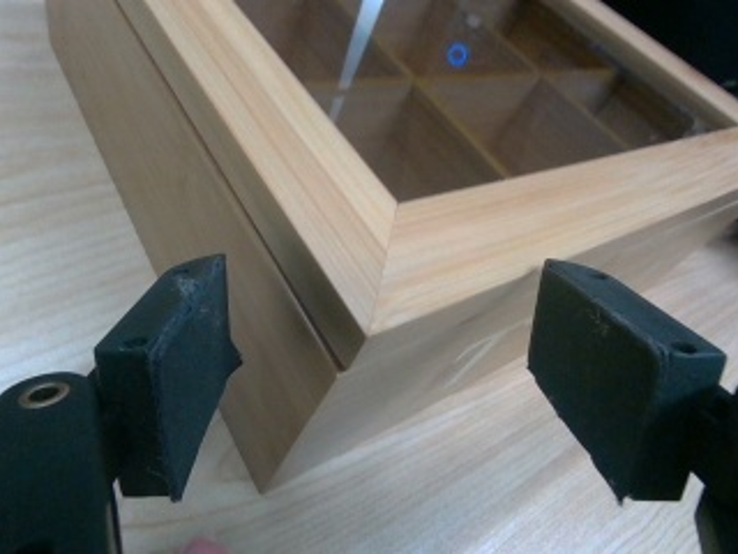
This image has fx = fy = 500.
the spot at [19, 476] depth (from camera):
5.0 cm
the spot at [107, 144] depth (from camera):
18.4 cm
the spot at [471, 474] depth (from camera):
16.6 cm
